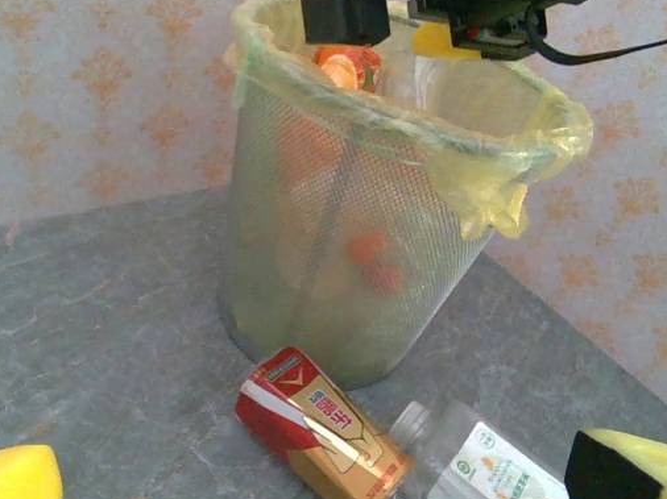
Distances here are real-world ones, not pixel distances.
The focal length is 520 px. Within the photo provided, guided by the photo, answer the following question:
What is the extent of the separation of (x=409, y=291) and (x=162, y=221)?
0.335 m

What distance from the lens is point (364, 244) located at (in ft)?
1.201

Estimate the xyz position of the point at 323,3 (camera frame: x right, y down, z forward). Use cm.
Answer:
(-0.5, -13.0, 27.7)

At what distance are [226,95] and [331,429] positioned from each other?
1.351ft

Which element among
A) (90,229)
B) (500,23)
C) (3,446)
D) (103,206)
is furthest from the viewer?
(103,206)

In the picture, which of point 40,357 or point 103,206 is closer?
point 40,357

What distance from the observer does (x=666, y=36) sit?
59.1 cm

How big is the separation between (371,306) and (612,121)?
43.8 centimetres

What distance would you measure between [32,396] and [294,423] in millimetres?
213

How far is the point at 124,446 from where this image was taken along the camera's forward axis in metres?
0.388

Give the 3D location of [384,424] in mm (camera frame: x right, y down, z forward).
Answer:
(47, 162, 476)

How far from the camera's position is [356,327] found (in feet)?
1.398

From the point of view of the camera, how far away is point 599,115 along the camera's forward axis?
658mm

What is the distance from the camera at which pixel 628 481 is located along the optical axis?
7.5cm

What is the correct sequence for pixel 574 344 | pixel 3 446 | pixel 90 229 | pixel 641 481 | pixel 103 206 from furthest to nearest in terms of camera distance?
1. pixel 574 344
2. pixel 103 206
3. pixel 90 229
4. pixel 3 446
5. pixel 641 481

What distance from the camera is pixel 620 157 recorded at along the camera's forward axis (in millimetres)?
651

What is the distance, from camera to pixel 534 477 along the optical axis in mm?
416

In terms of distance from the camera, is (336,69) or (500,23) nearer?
(500,23)

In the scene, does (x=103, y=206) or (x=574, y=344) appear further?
(x=574, y=344)

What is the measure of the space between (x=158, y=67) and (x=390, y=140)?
34.3cm

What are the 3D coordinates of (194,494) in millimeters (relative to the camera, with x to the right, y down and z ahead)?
(-104, 184, 377)

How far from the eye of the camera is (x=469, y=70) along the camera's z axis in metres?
0.494

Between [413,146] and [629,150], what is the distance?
46.7 centimetres
